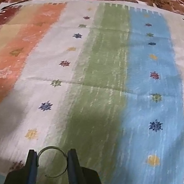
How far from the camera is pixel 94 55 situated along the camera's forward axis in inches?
16.21

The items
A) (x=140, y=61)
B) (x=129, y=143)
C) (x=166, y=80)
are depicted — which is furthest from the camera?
(x=140, y=61)

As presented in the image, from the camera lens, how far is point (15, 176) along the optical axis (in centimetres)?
8.2

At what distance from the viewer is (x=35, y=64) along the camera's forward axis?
391mm

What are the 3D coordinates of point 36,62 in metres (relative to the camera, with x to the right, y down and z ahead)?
(-0.122, -0.067, 0.396)

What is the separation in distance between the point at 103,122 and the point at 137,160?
0.083 meters

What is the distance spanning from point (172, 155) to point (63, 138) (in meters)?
0.170

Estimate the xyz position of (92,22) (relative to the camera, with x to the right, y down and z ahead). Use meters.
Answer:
(0.009, -0.204, 0.519)

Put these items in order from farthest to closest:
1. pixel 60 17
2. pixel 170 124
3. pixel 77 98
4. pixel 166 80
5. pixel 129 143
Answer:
pixel 60 17, pixel 166 80, pixel 77 98, pixel 170 124, pixel 129 143

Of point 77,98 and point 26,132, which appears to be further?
point 77,98

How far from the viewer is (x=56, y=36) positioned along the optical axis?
470 millimetres

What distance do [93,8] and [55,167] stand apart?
1.699 ft

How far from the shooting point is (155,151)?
0.848 ft

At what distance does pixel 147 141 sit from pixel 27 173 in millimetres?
223

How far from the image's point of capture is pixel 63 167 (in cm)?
24.1

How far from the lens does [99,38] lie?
1.510 feet

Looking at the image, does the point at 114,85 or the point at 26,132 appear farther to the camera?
the point at 114,85

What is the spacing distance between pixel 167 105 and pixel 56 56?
0.256 meters

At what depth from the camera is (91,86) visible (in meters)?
0.349

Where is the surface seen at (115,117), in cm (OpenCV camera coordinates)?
(4.0, 4.1, 30.0)

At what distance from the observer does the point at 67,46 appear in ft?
1.433

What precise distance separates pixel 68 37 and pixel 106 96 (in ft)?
0.710
